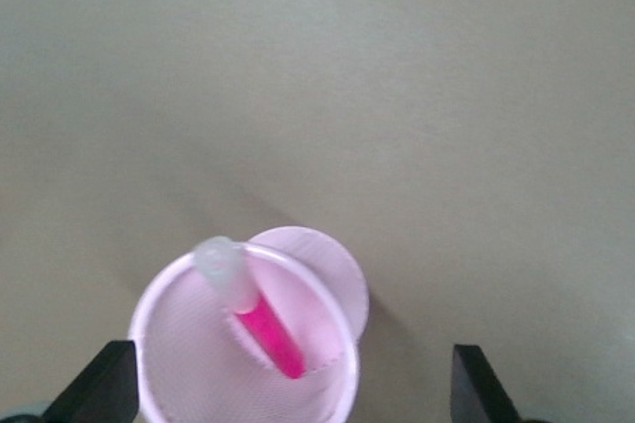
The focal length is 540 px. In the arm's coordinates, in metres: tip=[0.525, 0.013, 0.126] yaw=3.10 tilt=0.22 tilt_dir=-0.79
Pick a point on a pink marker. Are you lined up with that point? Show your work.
Pink marker: at (266, 329)
Spot straight below the gripper: (345, 309)
Error right in the picture ≈ -0.028 m
Error up in the picture ≈ 0.000 m
Picture right, in the arm's axes = (cos(yaw), sin(yaw)) = (cos(3.10), sin(3.10)) = (-0.999, 0.042)
Picture up, in the arm's axes = (-sin(yaw), cos(yaw)) = (-0.042, -0.999)
Move = error right · picture right + error up · picture up = -0.028 · (-0.999, 0.042) + 0.000 · (-0.042, -0.999) = (0.028, -0.001) m
New position = tip + move = (0.525, 0.013) + (0.028, -0.001) = (0.553, 0.012) m
Length of the move = √(0.028² + (-0.001)²) = 0.028 m
Lined up (within 0.02 m)? 0.028 ≥ 0.02, so no
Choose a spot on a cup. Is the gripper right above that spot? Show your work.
Cup: at (181, 391)
Spot straight below the gripper: (345, 309)
Error right in the picture ≈ -0.064 m
Error up in the picture ≈ -0.026 m
Picture right, in the arm's axes = (cos(yaw), sin(yaw)) = (cos(3.10), sin(3.10)) = (-0.999, 0.042)
Picture up, in the arm's axes = (-sin(yaw), cos(yaw)) = (-0.042, -0.999)
Move = error right · picture right + error up · picture up = -0.064 · (-0.999, 0.042) + (-0.026) · (-0.042, -0.999) = (0.065, 0.023) m
New position = tip + move = (0.525, 0.013) + (0.065, 0.023) = (0.590, 0.036) m
Length of the move = √(0.065² + 0.023²) = 0.069 m
Lined up (within 0.02 m)? 0.069 ≥ 0.02, so no
